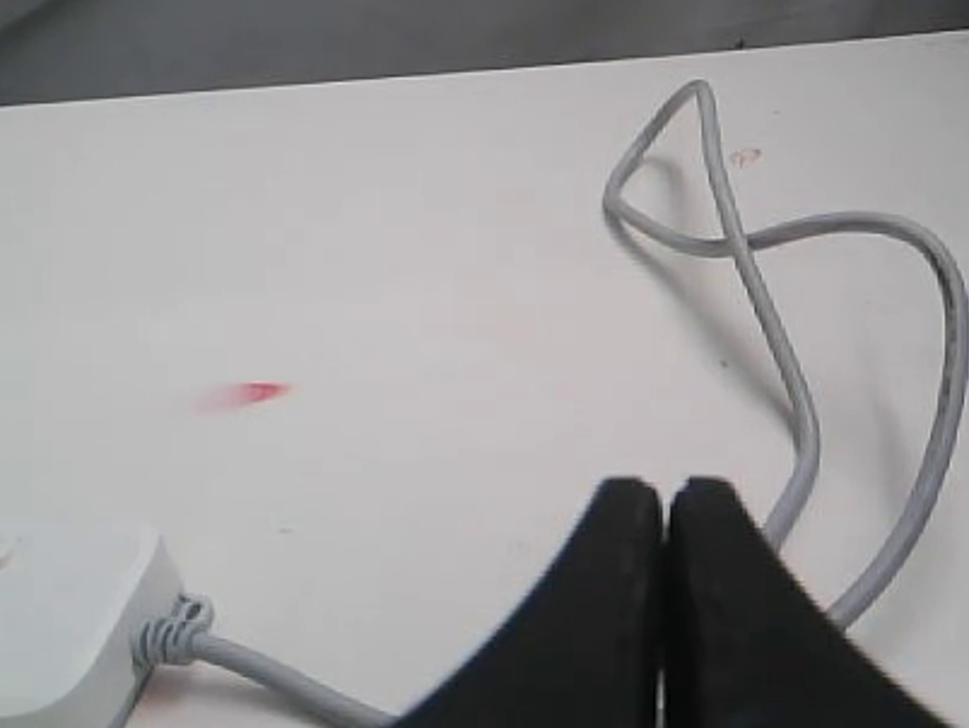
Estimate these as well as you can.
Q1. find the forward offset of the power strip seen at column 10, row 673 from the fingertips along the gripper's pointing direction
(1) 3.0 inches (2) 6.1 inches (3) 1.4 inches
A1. (2) 6.1 inches

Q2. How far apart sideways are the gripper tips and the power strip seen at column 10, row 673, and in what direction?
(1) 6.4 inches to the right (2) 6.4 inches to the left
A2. (2) 6.4 inches to the left

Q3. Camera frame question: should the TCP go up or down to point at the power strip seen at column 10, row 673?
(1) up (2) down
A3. (2) down

